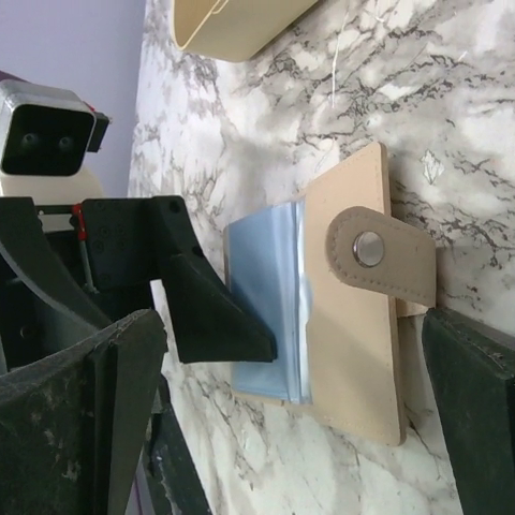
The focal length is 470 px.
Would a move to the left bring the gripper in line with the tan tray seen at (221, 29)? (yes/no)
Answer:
Yes
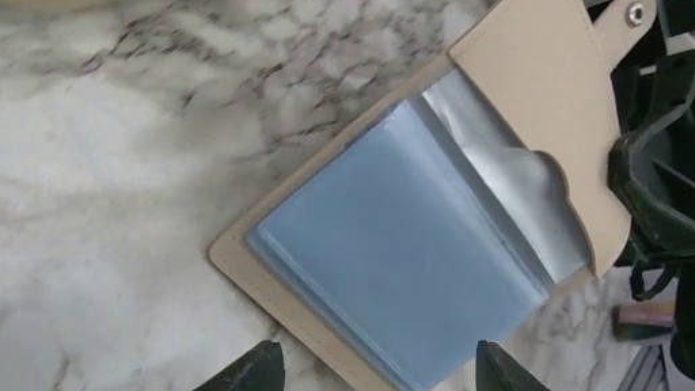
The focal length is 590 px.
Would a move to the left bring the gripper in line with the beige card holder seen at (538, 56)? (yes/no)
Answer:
No
